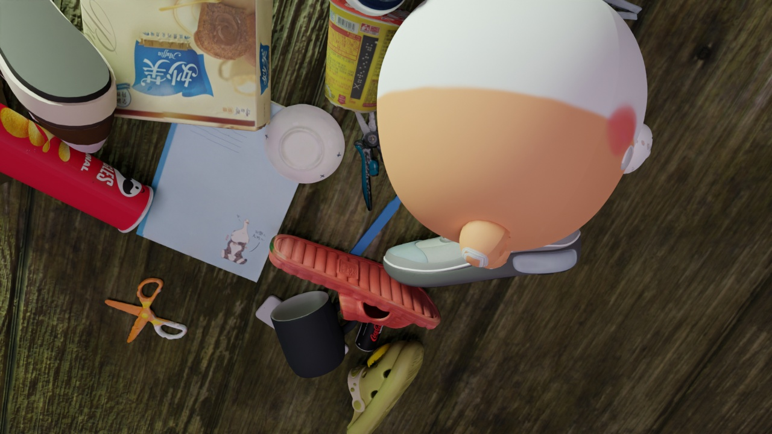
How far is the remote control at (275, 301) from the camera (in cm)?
82.7
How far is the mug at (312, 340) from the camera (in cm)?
78.2
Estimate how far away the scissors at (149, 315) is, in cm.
82.2
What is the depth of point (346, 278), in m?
0.713
